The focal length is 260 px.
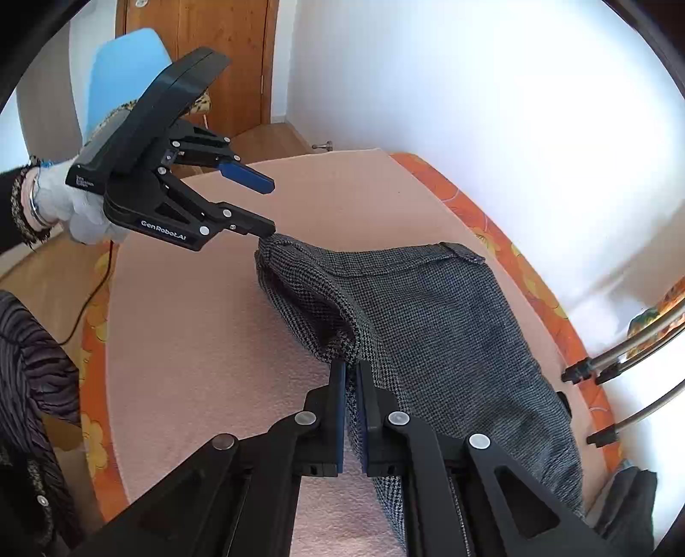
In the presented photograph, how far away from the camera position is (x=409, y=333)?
254 millimetres

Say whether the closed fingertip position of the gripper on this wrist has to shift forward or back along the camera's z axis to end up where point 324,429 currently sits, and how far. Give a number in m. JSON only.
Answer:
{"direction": "back", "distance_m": 0.054}

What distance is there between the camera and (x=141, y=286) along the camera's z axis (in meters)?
0.247

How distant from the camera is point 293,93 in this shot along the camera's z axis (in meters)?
1.107

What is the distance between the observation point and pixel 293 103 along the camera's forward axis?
114.5cm

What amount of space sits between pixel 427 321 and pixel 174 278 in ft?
0.952

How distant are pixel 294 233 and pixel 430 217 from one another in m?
0.220

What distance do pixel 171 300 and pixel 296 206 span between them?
220mm

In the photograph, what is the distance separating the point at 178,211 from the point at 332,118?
3.023 ft

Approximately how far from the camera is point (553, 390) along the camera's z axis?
219mm

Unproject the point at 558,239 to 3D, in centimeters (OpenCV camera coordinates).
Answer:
(33.8, -8.4, 29.9)

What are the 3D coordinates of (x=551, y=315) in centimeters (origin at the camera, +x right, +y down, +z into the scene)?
(33.0, 3.5, 31.4)

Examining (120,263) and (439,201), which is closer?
(120,263)

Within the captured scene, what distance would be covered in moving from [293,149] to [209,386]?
4.191 ft

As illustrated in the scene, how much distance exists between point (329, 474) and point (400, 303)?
220mm

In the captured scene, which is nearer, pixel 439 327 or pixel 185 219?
pixel 185 219

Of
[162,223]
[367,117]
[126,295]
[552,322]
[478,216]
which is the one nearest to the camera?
[162,223]

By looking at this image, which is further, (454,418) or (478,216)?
(478,216)

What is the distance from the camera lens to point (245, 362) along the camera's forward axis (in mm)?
221

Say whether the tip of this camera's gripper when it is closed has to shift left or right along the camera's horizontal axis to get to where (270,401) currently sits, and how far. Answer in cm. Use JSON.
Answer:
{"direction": "left", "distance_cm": 6.1}

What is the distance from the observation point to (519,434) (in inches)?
7.68

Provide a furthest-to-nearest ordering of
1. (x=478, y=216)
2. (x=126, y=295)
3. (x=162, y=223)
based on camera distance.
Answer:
(x=478, y=216)
(x=126, y=295)
(x=162, y=223)

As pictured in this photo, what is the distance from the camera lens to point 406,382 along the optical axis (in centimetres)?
22.5

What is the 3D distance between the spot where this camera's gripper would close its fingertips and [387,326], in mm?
131

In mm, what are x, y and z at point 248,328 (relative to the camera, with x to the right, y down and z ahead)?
(-90, 34, 242)

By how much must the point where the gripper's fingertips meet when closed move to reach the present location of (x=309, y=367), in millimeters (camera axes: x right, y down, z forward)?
(-30, 30, 99)

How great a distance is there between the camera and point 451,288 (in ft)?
0.960
